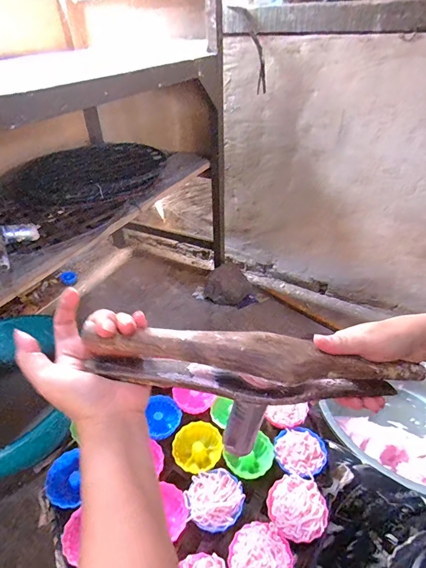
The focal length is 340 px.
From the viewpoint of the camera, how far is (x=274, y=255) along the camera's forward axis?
4.309 feet

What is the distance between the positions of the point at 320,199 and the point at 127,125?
77.2 cm

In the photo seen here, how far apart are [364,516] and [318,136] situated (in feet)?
3.09

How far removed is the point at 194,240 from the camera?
142.7 centimetres

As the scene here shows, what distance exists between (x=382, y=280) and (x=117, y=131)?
1123mm

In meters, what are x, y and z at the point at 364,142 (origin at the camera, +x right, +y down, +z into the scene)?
(0.430, -0.399, 0.966)

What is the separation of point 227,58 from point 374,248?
73.2 centimetres

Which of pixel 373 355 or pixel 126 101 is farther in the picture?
pixel 126 101

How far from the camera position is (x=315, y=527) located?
1.127ft

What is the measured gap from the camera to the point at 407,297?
1.13m

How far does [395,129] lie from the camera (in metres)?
0.91

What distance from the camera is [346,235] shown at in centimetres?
115.0

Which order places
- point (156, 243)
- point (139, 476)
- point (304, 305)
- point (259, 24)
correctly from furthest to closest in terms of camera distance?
point (156, 243) > point (304, 305) > point (259, 24) > point (139, 476)

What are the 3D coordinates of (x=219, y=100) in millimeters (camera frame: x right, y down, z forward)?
(19, -543, 1011)

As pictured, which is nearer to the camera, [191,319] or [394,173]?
[394,173]

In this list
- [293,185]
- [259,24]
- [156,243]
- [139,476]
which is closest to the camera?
[139,476]

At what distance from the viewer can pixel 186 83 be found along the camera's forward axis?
1.02 metres

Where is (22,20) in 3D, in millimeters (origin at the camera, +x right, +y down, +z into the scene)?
(-682, -940, 1226)

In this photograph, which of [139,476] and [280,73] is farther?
[280,73]

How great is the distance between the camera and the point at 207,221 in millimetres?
1371

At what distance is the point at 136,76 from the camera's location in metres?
1.11

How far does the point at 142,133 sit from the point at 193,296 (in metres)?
0.65

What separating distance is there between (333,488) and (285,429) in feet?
0.27
